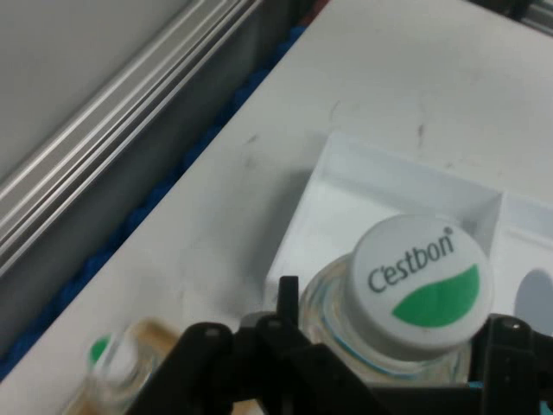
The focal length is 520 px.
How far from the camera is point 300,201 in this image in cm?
57.7

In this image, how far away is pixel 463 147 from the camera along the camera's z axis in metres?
0.67

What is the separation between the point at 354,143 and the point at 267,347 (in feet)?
1.62

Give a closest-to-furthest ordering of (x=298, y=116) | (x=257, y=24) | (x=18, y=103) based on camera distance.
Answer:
(x=18, y=103), (x=298, y=116), (x=257, y=24)

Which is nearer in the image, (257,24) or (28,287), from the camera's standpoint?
(28,287)

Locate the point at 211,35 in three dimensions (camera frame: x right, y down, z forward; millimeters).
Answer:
(-92, -241, 734)

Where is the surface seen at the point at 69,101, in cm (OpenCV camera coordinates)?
(-24.0, -12.2, 61.1)

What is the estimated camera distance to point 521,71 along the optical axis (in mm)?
742

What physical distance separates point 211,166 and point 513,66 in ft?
1.49

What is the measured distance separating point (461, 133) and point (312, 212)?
23.4cm

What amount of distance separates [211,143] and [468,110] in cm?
34.5

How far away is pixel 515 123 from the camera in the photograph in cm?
69.6

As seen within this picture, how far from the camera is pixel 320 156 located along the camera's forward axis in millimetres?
597

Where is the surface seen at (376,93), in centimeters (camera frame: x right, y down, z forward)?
(13.4, -15.3, 70.7)

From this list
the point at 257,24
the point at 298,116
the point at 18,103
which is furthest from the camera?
the point at 257,24

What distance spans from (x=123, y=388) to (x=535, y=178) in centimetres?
53.9

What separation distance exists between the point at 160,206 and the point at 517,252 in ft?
1.36

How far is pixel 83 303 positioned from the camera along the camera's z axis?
1.806ft

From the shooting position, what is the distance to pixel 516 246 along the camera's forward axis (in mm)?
605

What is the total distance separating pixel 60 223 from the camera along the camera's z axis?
60.7cm

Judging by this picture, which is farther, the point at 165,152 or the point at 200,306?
the point at 165,152

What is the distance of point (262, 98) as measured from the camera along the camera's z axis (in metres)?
0.69

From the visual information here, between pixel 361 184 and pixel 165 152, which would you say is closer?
pixel 361 184
